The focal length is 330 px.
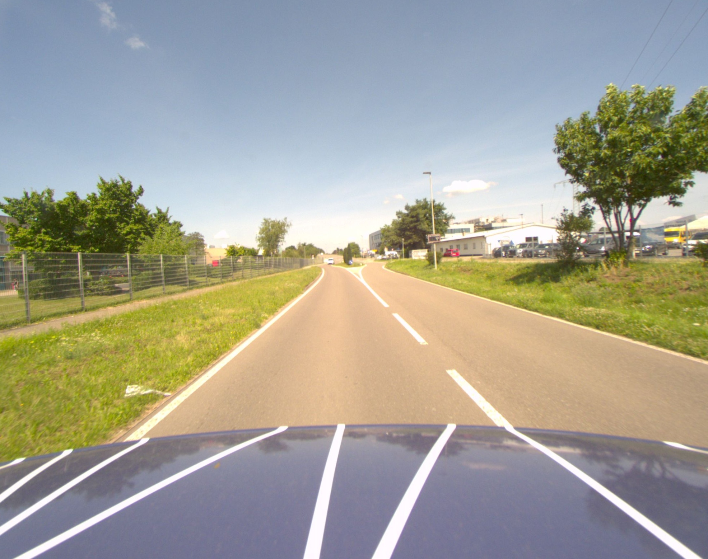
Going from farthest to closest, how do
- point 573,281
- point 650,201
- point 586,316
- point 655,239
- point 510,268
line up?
point 655,239, point 510,268, point 573,281, point 650,201, point 586,316

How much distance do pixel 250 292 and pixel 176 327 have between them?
7932mm

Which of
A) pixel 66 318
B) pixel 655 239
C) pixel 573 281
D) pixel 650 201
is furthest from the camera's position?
pixel 655 239

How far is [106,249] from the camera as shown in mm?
21880

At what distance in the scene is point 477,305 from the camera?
11.1 m

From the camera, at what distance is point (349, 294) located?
49.4ft

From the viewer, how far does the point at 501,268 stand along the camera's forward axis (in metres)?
20.0

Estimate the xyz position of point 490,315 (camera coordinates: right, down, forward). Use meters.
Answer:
(3.62, 0.95, 8.93)

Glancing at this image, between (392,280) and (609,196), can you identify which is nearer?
(609,196)

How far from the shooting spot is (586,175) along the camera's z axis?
1151 centimetres

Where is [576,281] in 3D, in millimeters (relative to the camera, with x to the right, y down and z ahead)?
(8397, 57, 12782)

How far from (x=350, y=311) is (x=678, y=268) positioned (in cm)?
1007

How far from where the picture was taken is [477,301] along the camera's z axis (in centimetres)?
1183

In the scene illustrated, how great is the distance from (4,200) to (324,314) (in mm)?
22353

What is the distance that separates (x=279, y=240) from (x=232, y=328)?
43.3 meters

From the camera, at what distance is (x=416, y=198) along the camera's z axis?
67753 mm

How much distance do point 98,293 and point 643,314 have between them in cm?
2863

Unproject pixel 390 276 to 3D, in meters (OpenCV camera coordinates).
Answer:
(2.83, -0.24, 26.61)

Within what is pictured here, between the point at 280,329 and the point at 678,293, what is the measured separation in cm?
1042

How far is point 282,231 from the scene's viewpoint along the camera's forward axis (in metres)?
50.9

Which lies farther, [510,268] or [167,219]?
[167,219]

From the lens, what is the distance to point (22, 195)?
2009cm

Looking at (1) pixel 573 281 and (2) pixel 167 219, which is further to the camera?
(2) pixel 167 219
